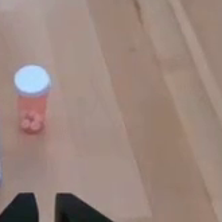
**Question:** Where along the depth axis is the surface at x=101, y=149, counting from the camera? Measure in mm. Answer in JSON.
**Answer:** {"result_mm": 373}

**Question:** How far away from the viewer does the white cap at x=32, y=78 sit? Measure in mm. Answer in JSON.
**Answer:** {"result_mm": 326}

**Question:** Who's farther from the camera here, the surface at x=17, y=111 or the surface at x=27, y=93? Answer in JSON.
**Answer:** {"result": "surface at x=17, y=111"}

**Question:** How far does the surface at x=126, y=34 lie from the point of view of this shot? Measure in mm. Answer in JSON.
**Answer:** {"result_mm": 452}

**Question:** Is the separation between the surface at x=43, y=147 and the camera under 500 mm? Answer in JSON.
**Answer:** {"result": true}

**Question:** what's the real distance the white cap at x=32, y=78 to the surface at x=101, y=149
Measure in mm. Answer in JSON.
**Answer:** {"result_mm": 89}

